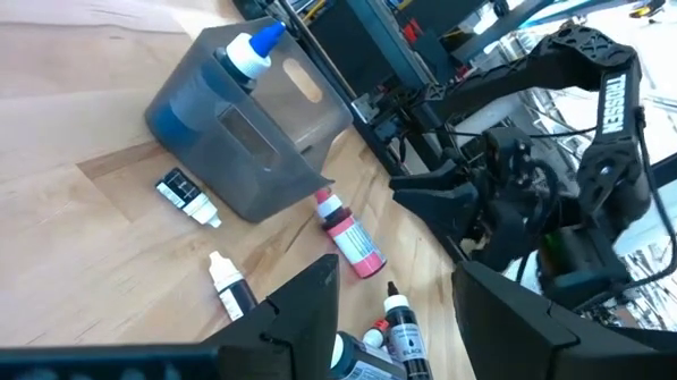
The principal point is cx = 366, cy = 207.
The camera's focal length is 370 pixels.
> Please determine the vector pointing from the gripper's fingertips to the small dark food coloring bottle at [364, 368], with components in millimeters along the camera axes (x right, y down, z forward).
(-11, 83, 123)
